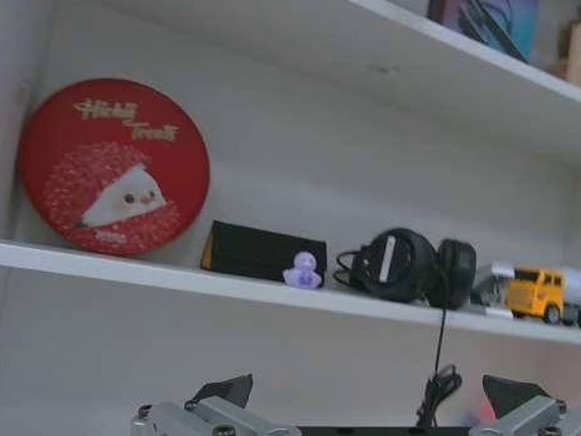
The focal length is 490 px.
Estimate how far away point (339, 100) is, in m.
0.789
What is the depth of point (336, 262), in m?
0.805
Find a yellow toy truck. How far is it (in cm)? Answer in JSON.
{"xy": [567, 297], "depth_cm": 79.7}
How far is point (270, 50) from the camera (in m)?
0.689
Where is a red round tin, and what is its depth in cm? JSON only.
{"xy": [115, 162], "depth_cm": 59.1}
